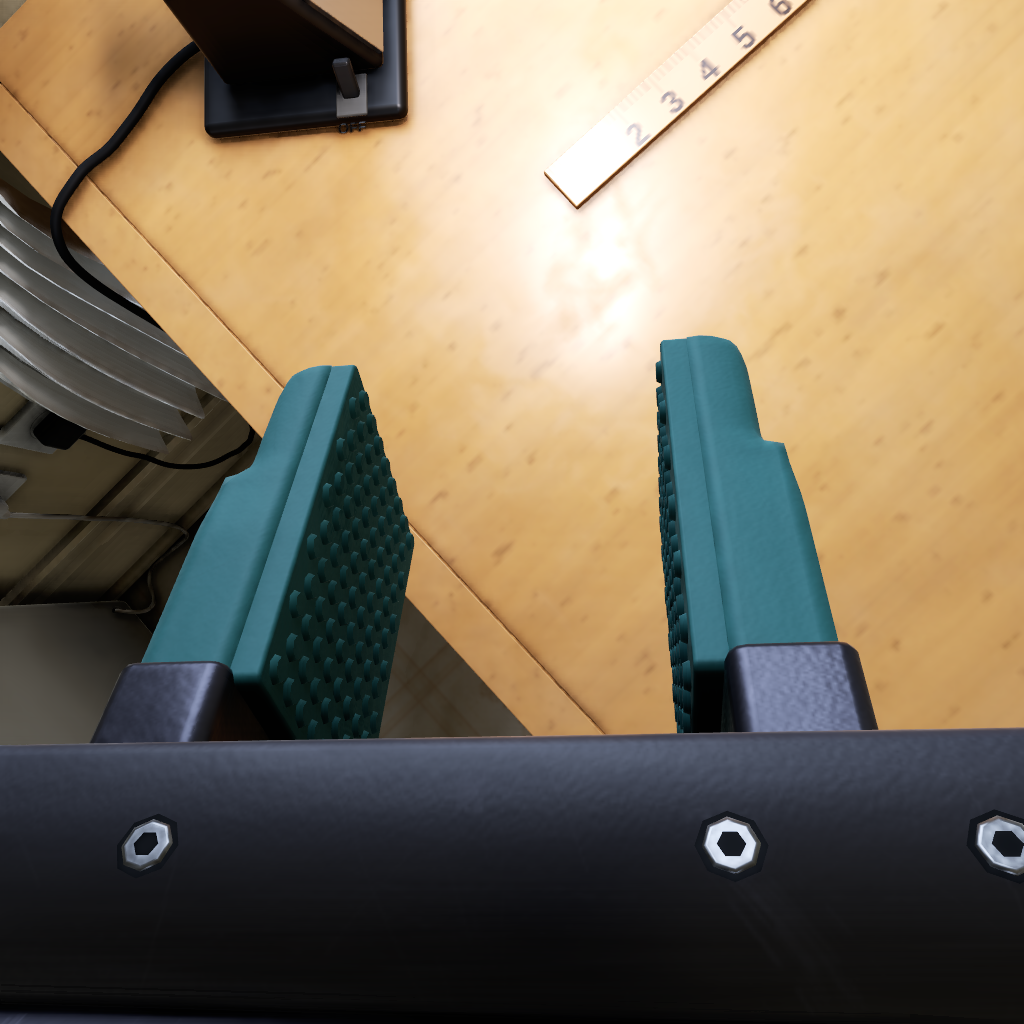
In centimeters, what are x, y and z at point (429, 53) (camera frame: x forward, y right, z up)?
(49.3, -4.7, 26.0)

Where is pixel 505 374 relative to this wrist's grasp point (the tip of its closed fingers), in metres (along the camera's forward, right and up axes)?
(0.342, -0.005, 0.066)

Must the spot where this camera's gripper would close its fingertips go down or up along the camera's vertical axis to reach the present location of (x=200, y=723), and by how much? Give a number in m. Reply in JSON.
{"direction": "down", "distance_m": 0.028}

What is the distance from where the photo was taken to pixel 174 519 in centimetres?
127.0

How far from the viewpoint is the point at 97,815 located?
0.068 meters

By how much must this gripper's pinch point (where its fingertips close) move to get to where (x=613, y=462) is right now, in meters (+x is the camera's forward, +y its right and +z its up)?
(0.330, 0.052, 0.017)

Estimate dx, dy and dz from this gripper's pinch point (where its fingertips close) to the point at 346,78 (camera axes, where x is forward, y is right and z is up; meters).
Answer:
(0.341, -0.091, 0.227)

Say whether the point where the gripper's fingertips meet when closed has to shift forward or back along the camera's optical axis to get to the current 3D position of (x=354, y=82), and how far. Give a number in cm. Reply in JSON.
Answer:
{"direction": "forward", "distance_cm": 34.4}

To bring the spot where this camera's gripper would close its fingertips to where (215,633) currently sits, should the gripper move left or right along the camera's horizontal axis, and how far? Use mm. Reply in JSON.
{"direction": "left", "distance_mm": 32}

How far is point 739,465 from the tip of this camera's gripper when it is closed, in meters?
0.043

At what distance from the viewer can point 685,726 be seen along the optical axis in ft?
0.294

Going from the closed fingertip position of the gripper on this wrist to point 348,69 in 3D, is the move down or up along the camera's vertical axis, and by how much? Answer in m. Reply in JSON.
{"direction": "up", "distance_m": 0.229}

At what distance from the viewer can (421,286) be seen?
19.04 inches

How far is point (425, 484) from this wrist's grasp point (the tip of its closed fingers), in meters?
0.347

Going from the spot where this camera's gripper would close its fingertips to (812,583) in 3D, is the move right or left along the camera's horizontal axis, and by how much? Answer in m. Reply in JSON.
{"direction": "right", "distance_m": 0.027}

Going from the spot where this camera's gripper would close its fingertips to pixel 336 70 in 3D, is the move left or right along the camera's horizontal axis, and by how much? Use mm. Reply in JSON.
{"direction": "left", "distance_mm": 96}

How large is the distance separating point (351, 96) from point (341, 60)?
0.020 m

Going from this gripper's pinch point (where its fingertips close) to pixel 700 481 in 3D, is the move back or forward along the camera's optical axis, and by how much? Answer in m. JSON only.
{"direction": "back", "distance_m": 0.036}
